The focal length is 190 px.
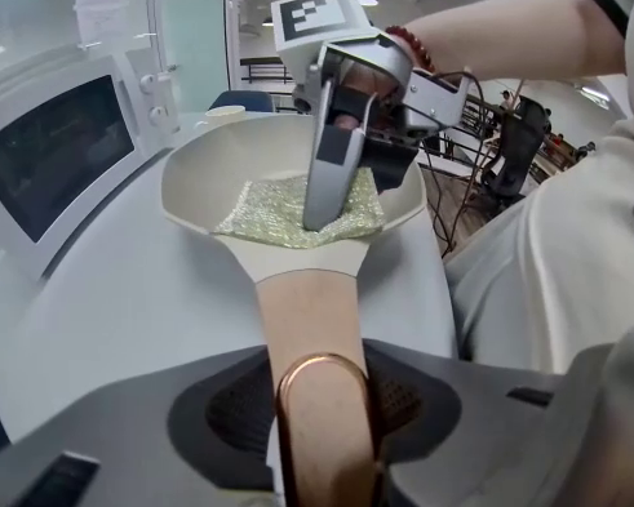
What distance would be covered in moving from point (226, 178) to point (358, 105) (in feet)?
0.765

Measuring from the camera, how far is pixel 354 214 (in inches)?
5.40

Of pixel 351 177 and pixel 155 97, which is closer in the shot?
pixel 351 177

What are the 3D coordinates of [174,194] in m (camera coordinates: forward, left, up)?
(0.177, 0.156, 0.064)

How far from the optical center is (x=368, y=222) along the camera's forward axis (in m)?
0.133

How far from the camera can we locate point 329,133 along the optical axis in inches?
4.30

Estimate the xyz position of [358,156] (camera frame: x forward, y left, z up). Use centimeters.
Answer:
(11.3, -2.7, 6.1)

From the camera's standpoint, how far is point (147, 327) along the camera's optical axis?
154 mm

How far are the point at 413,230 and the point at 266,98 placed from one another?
0.780m

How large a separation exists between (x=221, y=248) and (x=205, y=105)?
2.147 m

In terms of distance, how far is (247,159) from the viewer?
28.6cm

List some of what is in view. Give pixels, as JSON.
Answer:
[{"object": "tan handle", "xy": [315, 307]}]

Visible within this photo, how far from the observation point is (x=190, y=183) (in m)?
0.211

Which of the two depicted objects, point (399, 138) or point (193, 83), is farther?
point (193, 83)

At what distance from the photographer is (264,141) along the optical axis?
28.4 cm

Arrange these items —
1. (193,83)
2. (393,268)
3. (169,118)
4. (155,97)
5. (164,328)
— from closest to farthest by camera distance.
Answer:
(164,328) < (393,268) < (155,97) < (169,118) < (193,83)

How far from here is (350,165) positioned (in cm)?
11.5

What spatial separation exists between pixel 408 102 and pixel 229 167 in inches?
10.28
